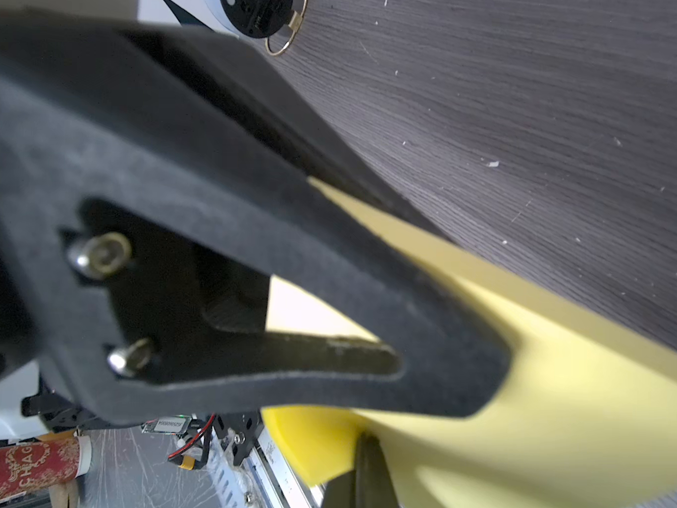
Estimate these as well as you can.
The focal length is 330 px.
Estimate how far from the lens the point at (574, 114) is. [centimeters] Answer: 17.3cm.
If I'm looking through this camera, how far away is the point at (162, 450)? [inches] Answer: 18.0in.
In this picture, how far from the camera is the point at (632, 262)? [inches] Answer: 5.8in.
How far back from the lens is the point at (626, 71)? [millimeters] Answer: 160mm.
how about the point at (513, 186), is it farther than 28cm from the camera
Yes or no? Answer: No.
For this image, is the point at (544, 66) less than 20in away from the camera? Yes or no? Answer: Yes.
